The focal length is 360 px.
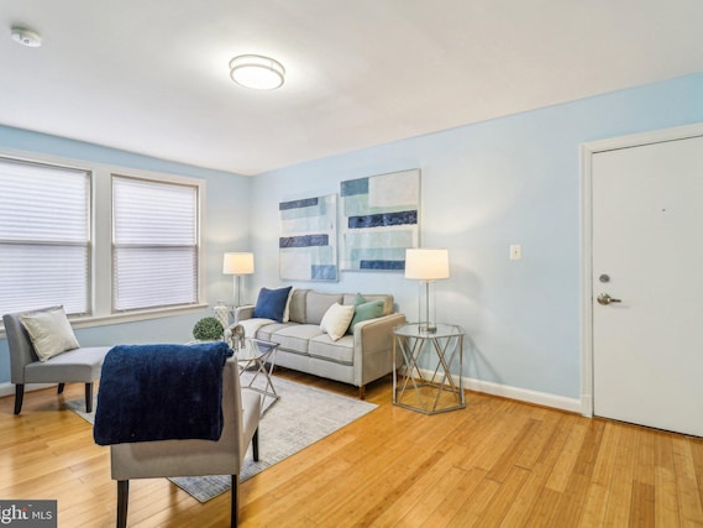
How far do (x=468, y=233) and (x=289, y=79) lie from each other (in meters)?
1.99

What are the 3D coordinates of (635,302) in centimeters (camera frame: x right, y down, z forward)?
(208, 28, 253)

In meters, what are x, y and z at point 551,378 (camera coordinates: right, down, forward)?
(1.65, 0.94, 2.87)

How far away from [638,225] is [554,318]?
906mm

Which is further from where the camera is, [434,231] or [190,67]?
[434,231]

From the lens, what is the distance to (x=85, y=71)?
94.1 inches

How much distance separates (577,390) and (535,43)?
8.16 ft

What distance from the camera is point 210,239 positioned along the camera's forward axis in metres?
4.98

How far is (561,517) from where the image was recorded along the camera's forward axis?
1668 mm

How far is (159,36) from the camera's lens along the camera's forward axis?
2008 mm

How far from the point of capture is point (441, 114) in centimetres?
305

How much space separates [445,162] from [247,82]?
6.33 feet

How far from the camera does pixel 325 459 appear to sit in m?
2.22

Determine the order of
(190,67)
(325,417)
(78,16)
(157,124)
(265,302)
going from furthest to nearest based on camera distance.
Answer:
(265,302) → (157,124) → (325,417) → (190,67) → (78,16)

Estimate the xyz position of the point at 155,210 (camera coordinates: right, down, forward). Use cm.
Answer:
(-238, -65, 448)

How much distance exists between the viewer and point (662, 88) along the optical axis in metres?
2.41

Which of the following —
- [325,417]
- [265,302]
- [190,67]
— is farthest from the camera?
[265,302]

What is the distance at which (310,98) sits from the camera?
276 cm

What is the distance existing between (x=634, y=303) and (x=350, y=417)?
7.49 feet

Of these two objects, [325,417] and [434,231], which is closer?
[325,417]

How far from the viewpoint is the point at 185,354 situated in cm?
156

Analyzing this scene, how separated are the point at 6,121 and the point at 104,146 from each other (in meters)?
0.77

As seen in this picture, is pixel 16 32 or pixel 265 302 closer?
pixel 16 32
